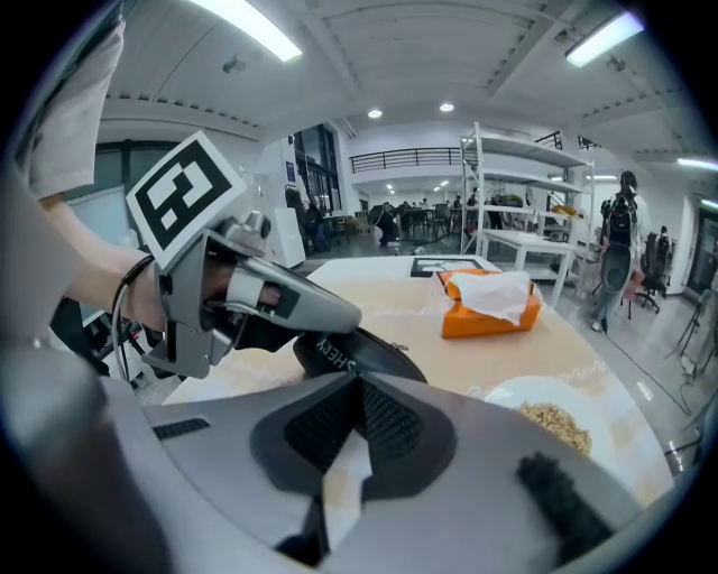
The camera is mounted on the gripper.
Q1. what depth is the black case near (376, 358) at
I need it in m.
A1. 0.132 m

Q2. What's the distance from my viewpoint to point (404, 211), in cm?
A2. 367.3 cm

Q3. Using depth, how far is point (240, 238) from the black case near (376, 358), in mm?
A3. 131 mm

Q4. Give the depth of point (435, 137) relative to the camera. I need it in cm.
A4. 340.9 cm

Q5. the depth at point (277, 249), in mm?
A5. 2389 mm

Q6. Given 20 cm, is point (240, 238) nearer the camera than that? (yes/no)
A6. yes

